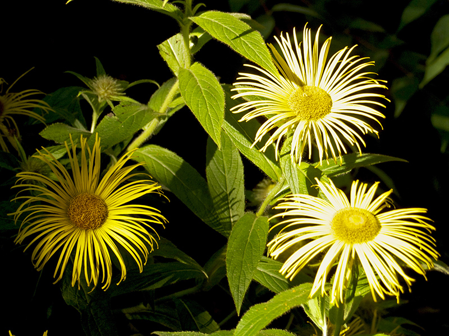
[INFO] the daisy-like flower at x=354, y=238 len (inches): 2.9
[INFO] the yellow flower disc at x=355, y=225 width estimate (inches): 0.8
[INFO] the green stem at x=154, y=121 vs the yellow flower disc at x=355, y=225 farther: green stem
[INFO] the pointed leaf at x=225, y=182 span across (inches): 0.7
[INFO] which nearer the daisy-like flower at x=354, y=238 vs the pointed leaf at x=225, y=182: daisy-like flower
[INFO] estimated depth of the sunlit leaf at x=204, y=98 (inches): 10.1
